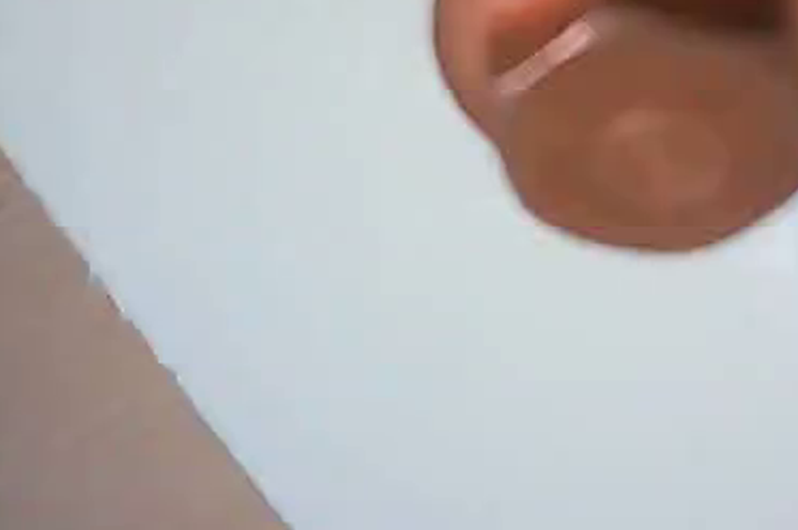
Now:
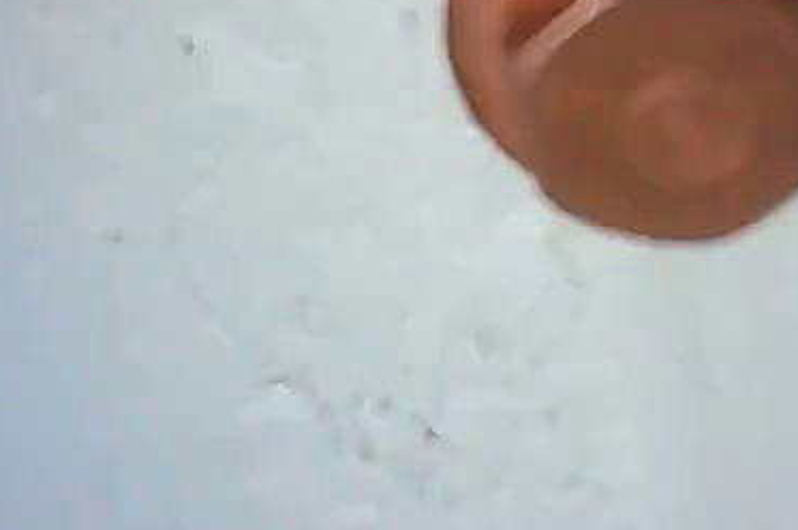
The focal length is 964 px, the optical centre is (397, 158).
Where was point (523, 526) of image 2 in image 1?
out of view
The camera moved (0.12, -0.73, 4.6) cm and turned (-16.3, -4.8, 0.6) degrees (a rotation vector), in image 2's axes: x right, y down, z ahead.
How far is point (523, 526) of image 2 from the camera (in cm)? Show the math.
Same point in image 1: out of view, so can't triangulate
Depth by eye ≈ 21.6 cm
